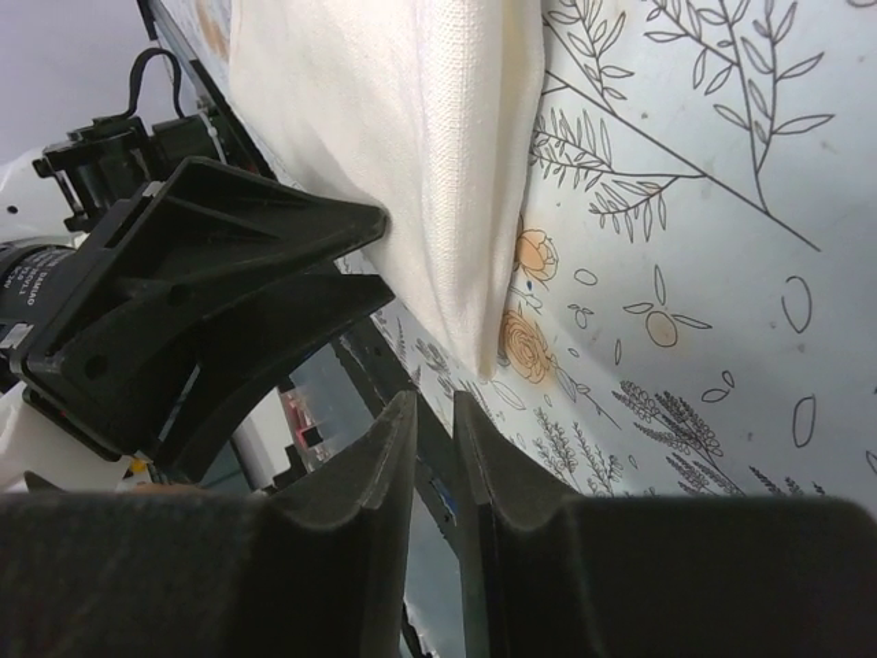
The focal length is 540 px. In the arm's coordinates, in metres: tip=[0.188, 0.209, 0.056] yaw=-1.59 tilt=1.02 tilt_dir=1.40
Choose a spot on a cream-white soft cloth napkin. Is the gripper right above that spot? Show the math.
Cream-white soft cloth napkin: at (391, 103)
Going straight down, the gripper lands at: (559, 345)
Error right in the picture ≈ -0.084 m
Error up in the picture ≈ 0.049 m
Picture right, in the arm's axes = (cos(yaw), sin(yaw)) = (cos(-1.59), sin(-1.59)) = (-0.019, -1.000)
Picture up, in the arm's axes = (-sin(yaw), cos(yaw)) = (1.000, -0.019)
Move = error right · picture right + error up · picture up = -0.084 · (-0.019, -1.000) + 0.049 · (1.000, -0.019) = (0.051, 0.083) m
Goal = tip + move = (0.188, 0.209) + (0.051, 0.083) = (0.239, 0.292) m
Length of the move = √(0.051² + 0.083²) = 0.097 m
Lined up (within 0.02 m)? 0.097 ≥ 0.02, so no
